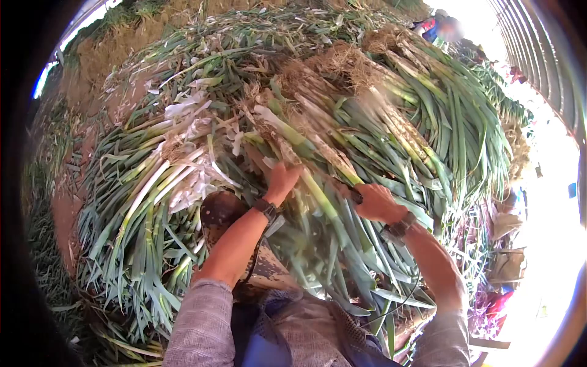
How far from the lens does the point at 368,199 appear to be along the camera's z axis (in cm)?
42.0

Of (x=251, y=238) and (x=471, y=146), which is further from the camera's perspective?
(x=471, y=146)

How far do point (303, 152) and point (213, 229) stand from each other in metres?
0.34

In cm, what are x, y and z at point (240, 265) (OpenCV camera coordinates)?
(-13.2, 15.7, 33.7)

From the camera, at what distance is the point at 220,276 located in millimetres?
285

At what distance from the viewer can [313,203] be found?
20.72 inches

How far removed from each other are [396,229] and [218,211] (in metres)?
0.38

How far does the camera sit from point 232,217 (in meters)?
0.39

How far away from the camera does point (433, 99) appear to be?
506 millimetres

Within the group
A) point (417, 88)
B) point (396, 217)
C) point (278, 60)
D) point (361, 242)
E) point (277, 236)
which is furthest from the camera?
point (278, 60)

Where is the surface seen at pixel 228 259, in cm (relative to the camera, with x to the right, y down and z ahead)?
(-14.8, 13.8, 31.6)

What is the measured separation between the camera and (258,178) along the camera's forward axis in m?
0.85

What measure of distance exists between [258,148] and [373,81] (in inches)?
17.73

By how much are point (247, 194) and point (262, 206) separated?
0.43m

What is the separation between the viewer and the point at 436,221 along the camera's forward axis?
53.8cm

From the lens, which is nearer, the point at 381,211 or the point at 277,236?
the point at 381,211

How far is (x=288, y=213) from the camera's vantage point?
84.5 cm

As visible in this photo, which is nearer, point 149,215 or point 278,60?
point 149,215

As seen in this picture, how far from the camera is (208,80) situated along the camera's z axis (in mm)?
845

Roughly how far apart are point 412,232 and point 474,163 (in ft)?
1.58

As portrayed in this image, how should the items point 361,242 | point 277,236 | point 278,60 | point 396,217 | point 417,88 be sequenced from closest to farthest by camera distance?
point 396,217 → point 361,242 → point 417,88 → point 277,236 → point 278,60

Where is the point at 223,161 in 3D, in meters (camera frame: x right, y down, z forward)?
(-0.378, -0.117, 0.795)

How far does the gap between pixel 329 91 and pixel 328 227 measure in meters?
0.46
